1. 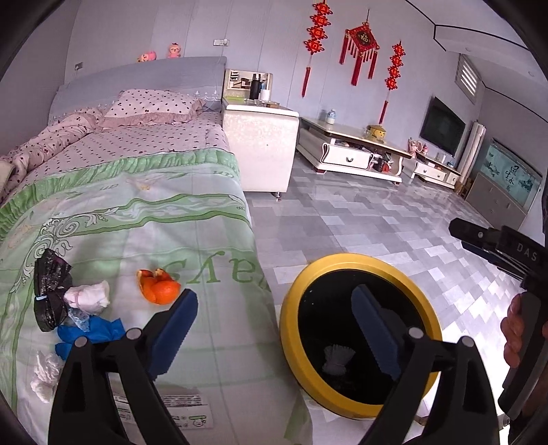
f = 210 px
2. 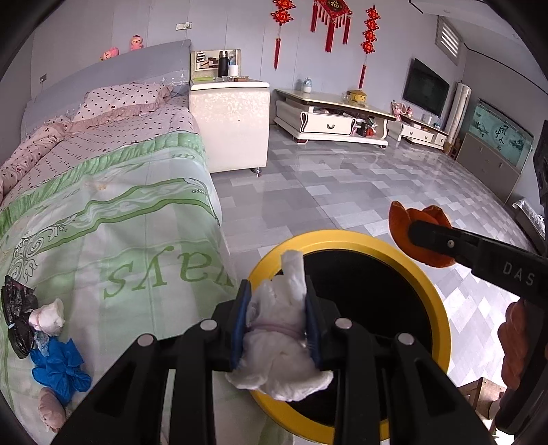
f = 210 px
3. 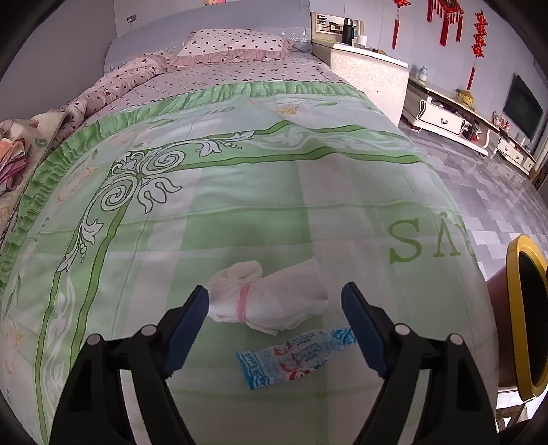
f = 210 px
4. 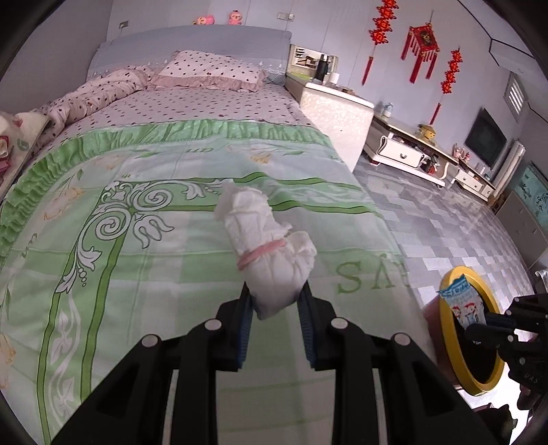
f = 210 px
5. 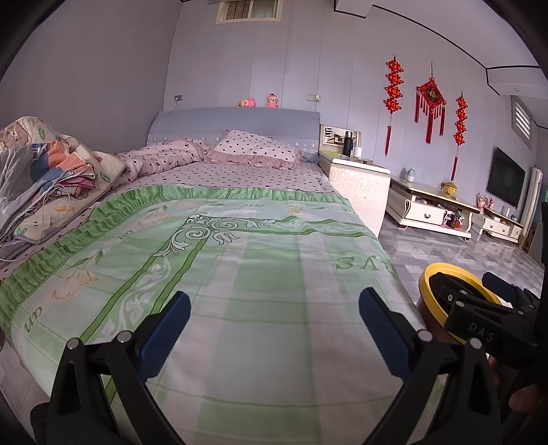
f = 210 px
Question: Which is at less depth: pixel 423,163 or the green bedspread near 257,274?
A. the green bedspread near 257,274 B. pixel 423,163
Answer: A. the green bedspread near 257,274

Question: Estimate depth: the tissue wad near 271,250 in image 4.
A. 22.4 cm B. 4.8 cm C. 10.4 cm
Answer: C. 10.4 cm

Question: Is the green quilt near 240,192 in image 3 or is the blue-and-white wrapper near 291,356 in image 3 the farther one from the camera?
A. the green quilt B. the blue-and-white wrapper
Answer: A. the green quilt

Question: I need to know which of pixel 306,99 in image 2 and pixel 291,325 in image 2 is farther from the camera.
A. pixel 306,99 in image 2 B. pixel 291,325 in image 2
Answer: A. pixel 306,99 in image 2

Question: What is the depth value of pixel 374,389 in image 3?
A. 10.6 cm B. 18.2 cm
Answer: A. 10.6 cm

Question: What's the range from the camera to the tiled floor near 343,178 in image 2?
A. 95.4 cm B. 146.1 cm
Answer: B. 146.1 cm

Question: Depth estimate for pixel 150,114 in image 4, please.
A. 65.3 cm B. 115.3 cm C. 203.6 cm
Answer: A. 65.3 cm

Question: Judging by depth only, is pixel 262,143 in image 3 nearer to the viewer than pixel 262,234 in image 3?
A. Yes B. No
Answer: B. No

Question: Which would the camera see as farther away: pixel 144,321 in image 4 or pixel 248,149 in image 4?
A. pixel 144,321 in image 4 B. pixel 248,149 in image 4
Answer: B. pixel 248,149 in image 4

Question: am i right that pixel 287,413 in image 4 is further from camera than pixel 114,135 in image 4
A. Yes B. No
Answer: B. No

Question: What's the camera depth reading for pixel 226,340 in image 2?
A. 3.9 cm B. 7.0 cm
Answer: B. 7.0 cm

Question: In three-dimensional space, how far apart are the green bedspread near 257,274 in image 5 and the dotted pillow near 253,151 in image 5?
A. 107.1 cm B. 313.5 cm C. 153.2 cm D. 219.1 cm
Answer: C. 153.2 cm

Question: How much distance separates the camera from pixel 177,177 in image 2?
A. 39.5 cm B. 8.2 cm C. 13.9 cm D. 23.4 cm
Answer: A. 39.5 cm

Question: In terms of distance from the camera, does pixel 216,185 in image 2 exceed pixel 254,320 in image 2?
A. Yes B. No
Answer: A. Yes

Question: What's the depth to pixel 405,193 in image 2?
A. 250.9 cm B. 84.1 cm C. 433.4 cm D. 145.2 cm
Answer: D. 145.2 cm

